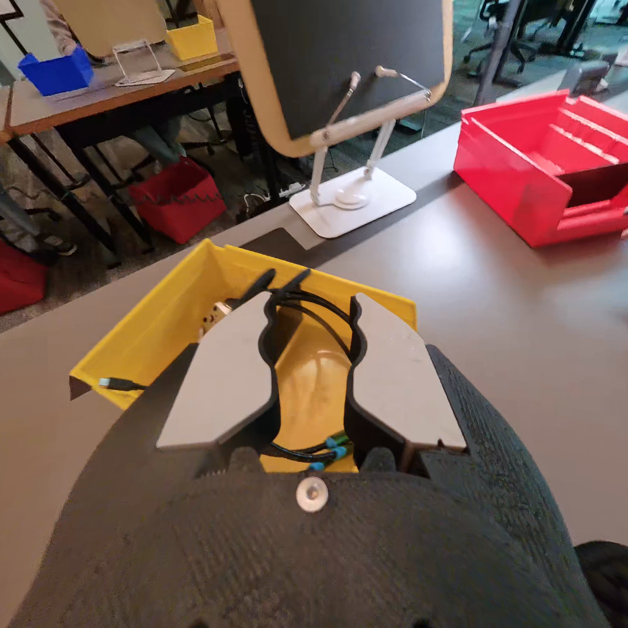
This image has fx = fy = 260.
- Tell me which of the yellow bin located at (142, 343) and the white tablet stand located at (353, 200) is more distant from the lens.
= white tablet stand
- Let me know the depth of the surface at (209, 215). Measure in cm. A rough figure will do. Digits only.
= 169
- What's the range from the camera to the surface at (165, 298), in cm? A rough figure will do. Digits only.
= 32
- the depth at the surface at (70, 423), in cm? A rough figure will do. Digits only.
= 33
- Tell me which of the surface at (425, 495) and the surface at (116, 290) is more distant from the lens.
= surface at (116, 290)
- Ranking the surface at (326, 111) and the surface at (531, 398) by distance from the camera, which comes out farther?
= surface at (326, 111)
